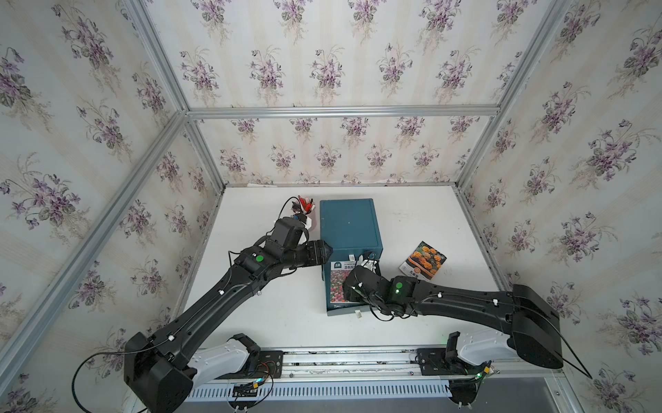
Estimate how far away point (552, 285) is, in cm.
77.8
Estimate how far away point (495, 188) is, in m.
1.034
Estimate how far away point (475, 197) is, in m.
1.180
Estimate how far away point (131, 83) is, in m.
0.726
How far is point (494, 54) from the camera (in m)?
0.841
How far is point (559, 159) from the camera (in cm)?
76.0
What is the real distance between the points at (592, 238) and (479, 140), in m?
0.560
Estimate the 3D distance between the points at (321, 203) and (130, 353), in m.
0.597
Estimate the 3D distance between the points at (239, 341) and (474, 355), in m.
0.579
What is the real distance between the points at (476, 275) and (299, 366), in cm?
69.8
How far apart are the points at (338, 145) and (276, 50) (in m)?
0.423
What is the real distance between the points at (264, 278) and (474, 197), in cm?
106.3
